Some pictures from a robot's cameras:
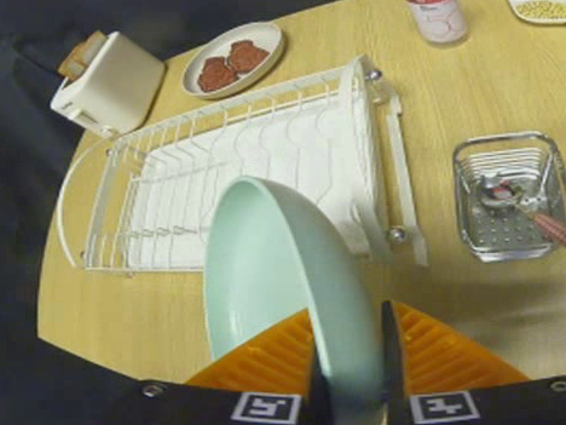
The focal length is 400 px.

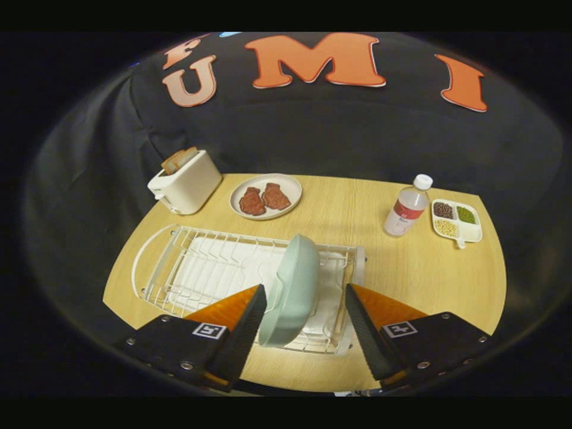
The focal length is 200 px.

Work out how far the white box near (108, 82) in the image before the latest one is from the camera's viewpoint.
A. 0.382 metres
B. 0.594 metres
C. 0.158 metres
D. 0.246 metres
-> B
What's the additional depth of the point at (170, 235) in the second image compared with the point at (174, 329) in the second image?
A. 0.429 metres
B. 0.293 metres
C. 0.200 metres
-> A
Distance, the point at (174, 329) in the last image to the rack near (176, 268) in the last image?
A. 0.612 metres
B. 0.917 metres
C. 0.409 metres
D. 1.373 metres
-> C
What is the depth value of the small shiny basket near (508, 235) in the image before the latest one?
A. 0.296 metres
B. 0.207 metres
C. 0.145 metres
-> A
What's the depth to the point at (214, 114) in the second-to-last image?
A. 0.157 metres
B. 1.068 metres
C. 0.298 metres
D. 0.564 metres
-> D
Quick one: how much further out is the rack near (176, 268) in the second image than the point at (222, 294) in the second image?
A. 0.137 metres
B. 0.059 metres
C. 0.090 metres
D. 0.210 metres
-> B
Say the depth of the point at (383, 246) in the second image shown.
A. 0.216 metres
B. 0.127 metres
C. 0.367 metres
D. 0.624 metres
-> C
